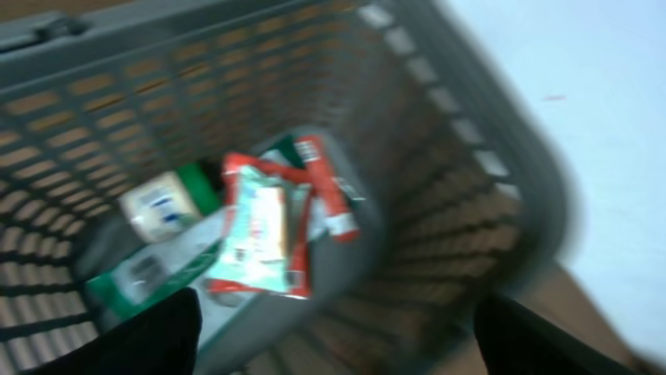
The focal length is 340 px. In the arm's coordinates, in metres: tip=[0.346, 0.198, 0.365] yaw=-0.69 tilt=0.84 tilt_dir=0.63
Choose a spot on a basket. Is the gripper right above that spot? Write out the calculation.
Basket: at (447, 125)
Going straight down, the gripper lands at: (259, 310)
Error right in the picture ≈ 0.148 m
Error up in the picture ≈ 0.163 m
Picture right, in the arm's axes = (cos(yaw), sin(yaw)) = (cos(-0.69), sin(-0.69)) = (0.771, -0.637)
Picture up, in the arm's axes = (-sin(yaw), cos(yaw)) = (0.637, 0.771)
Move = error right × picture right + error up × picture up = 0.148 × (0.771, -0.637) + 0.163 × (0.637, 0.771) = (0.218, 0.031) m
Goal = tip + move = (0.346, 0.198) + (0.218, 0.031) = (0.564, 0.229) m
Distance to move = √(0.218² + 0.031²) = 0.220 m
Lined up (within 0.02 m)? 0.220 ≥ 0.02, so no
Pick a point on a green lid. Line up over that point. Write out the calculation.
Green lid: at (198, 188)
Going straight down, the gripper lands at: (259, 310)
Error right in the picture ≈ -0.080 m
Error up in the picture ≈ 0.123 m
Picture right, in the arm's axes = (cos(yaw), sin(yaw)) = (cos(-0.69), sin(-0.69)) = (0.771, -0.637)
Picture up, in the arm's axes = (-sin(yaw), cos(yaw)) = (0.637, 0.771)
Move = error right × picture right + error up × picture up = -0.080 × (0.771, -0.637) + 0.123 × (0.637, 0.771) = (0.017, 0.146) m
Goal = tip + move = (0.346, 0.198) + (0.017, 0.146) = (0.363, 0.344) m
Distance to move = √(0.017² + 0.146²) = 0.147 m
Lined up already (within 0.02 m)? 0.147 ≥ 0.02, so no
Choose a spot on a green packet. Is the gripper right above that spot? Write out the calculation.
Green packet: at (136, 275)
Going straight down, the gripper lands at: (259, 310)
Error right in the picture ≈ -0.138 m
Error up in the picture ≈ 0.034 m
Picture right, in the arm's axes = (cos(yaw), sin(yaw)) = (cos(-0.69), sin(-0.69)) = (0.771, -0.637)
Picture up, in the arm's axes = (-sin(yaw), cos(yaw)) = (0.637, 0.771)
Move = error right × picture right + error up × picture up = -0.138 × (0.771, -0.637) + 0.034 × (0.637, 0.771) = (-0.085, 0.114) m
Goal = tip + move = (0.346, 0.198) + (-0.085, 0.114) = (0.261, 0.312) m
Distance to move = √((-0.085)² + 0.114²) = 0.142 m
Lined up (within 0.02 m)? 0.142 ≥ 0.02, so no
